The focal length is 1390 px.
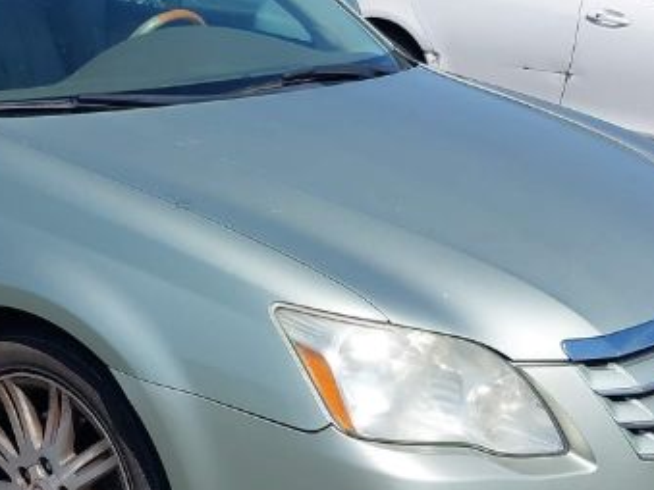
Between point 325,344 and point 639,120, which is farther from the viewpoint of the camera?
point 639,120

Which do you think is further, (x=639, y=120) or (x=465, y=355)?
(x=639, y=120)

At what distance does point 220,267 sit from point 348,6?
6.78 ft

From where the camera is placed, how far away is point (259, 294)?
2.52m

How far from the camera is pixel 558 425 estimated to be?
2544 millimetres

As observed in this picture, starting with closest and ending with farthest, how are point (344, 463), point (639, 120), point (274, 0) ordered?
point (344, 463) → point (274, 0) → point (639, 120)

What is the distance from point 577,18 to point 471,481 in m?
5.59

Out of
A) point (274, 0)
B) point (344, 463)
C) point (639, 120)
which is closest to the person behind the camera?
point (344, 463)

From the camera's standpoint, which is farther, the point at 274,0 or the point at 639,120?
the point at 639,120

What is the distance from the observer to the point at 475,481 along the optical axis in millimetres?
2460

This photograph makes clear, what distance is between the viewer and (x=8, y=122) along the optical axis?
3.01m

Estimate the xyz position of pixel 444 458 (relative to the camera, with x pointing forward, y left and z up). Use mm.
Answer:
(2462, -205, -374)

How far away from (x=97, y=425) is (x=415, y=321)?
68 cm

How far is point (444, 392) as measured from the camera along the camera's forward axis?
251 centimetres

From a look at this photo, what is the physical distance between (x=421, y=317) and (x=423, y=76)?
1636 mm

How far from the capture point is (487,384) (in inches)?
99.5

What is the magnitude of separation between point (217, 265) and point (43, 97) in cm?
83

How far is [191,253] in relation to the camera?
260 centimetres

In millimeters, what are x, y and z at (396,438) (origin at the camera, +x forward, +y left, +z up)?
(2453, -120, -340)

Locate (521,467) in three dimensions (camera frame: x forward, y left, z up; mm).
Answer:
(2502, -343, -396)

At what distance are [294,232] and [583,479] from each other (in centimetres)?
70

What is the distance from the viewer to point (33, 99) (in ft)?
10.3

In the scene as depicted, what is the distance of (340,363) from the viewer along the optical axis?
2.47m
